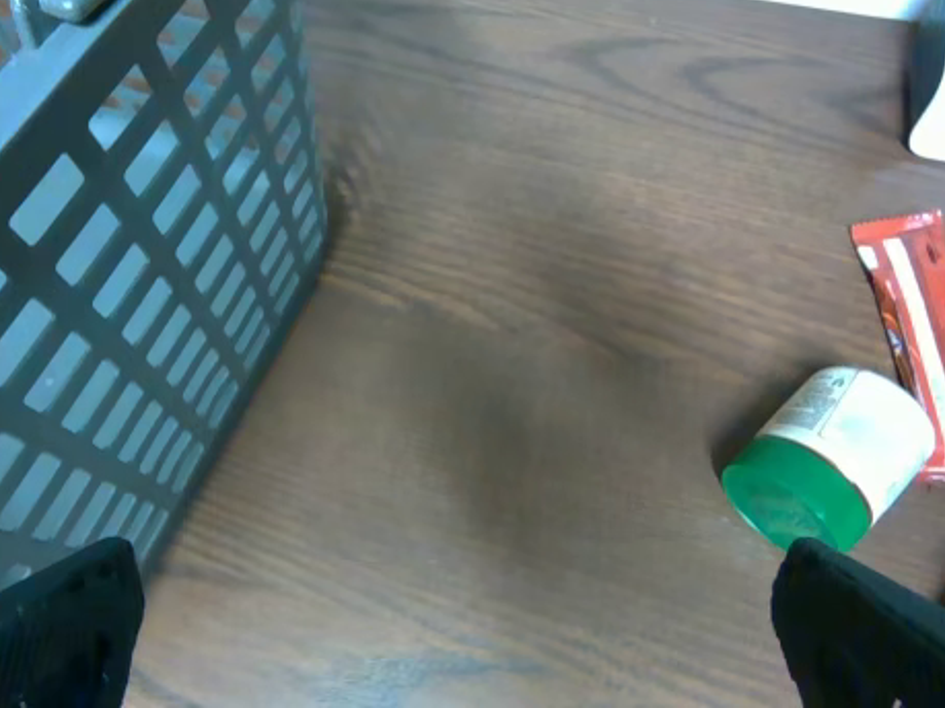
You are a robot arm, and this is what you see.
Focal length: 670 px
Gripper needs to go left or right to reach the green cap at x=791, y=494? right
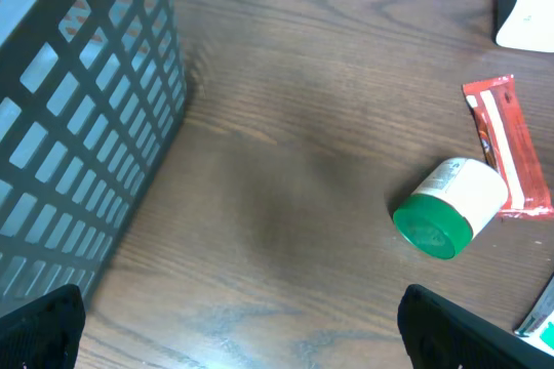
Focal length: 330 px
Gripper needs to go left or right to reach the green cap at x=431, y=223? right
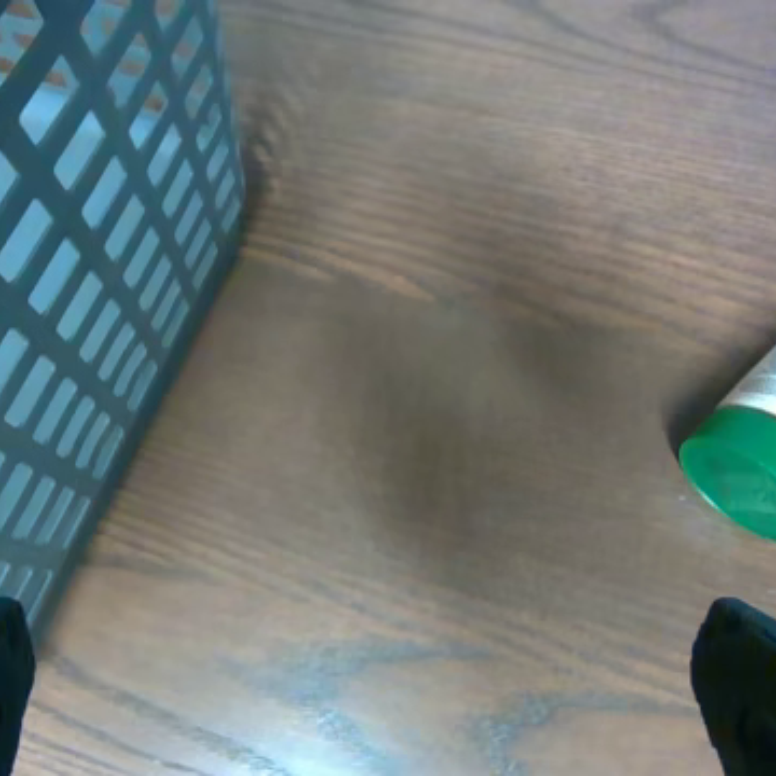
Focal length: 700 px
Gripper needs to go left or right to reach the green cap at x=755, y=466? right
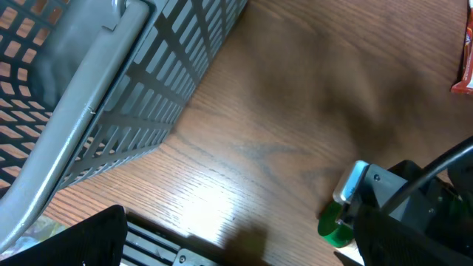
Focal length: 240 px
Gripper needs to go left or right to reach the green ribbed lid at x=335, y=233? right
